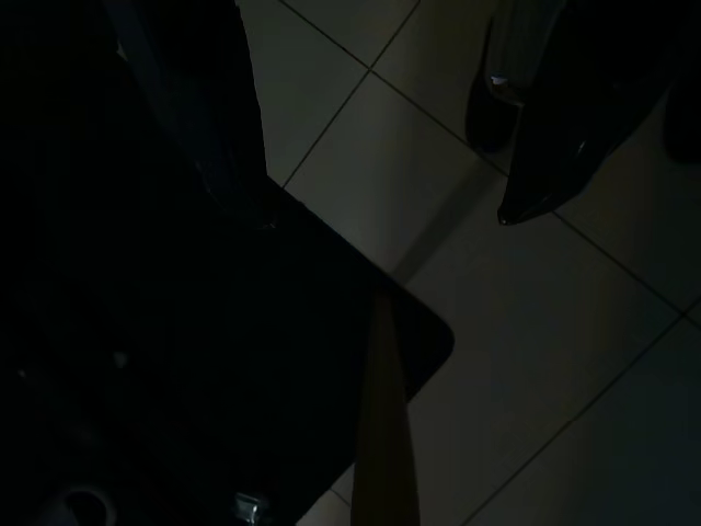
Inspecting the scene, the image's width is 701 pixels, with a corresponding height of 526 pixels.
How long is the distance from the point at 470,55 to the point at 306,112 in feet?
0.817

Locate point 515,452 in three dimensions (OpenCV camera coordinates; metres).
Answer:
(0.265, 0.293, 0.697)

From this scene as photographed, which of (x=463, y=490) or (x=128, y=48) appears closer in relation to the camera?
(x=128, y=48)

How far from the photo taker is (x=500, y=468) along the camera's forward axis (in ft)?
2.314

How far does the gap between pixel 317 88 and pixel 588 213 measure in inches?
17.18

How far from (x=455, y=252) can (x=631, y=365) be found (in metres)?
0.314

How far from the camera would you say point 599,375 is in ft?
2.148

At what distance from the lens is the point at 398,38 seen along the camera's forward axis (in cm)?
61.7

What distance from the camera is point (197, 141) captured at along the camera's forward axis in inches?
2.89

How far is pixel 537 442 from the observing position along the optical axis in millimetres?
688

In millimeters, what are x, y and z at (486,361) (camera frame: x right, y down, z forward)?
(212, 141, 676)

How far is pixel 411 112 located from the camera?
0.631 meters

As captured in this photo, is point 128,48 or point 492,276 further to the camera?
point 492,276

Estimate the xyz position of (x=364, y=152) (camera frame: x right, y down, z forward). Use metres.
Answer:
(0.020, -0.177, 0.652)

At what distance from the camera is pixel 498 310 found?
659mm

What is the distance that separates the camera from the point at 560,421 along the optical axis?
2.221 ft

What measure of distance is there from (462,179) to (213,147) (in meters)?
0.600

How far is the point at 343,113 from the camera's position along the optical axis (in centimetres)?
64.8

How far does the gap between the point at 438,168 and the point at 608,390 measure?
0.426 metres

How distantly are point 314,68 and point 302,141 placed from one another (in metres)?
0.108
